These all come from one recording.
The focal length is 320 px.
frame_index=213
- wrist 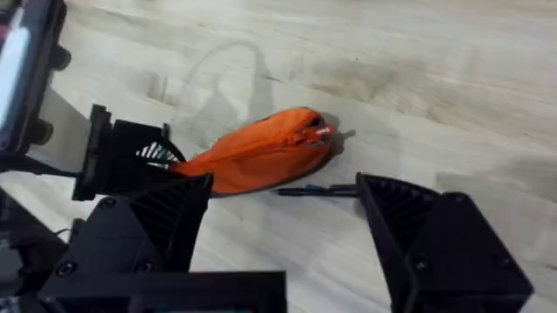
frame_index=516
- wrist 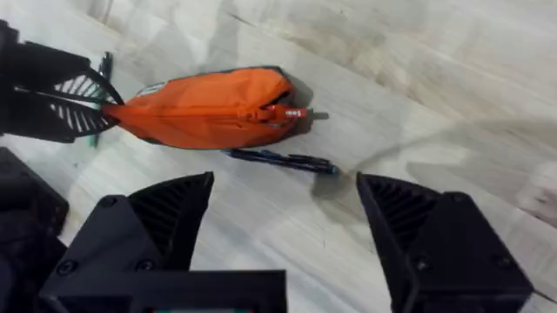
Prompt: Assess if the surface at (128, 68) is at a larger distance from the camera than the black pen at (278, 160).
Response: Yes

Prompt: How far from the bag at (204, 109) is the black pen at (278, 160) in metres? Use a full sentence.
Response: The black pen at (278, 160) and the bag at (204, 109) are 0.108 m apart.

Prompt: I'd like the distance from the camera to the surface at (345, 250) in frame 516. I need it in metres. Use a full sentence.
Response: The camera sees the surface at (345, 250) in frame 516 at a depth of 0.353 m.

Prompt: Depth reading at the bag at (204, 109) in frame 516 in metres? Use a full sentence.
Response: The picture puts the bag at (204, 109) in frame 516 at a depth of 0.307 m.

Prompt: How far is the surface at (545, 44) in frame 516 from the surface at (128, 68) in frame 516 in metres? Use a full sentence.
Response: Between the surface at (545, 44) in frame 516 and the surface at (128, 68) in frame 516, the distance is 0.487 m.

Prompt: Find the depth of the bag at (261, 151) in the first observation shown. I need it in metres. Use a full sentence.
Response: The bag at (261, 151) in the first observation shown lies at roughly 0.369 m from the camera.

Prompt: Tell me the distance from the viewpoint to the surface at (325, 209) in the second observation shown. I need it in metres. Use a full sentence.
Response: The distance between the lens and the surface at (325, 209) in the second observation shown is 0.359 m.

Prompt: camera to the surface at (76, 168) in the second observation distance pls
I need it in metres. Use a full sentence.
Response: The camera is separated from the surface at (76, 168) in the second observation by 0.515 m.

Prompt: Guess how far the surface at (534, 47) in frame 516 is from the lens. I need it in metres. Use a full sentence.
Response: The camera's distance to the surface at (534, 47) in frame 516 comes out to 0.280 m.

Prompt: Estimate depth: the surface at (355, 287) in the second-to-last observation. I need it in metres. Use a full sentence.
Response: The camera sees the surface at (355, 287) in the second-to-last observation at a depth of 0.395 m.

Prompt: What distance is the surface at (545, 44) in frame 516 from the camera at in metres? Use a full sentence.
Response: The estimated depth of the surface at (545, 44) in frame 516 from the camera is 0.277 m.

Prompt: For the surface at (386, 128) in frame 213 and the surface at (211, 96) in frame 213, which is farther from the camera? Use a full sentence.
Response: For the surface at (386, 128) in frame 213 versus the surface at (211, 96) in frame 213, the deeper object is the surface at (211, 96) in frame 213.

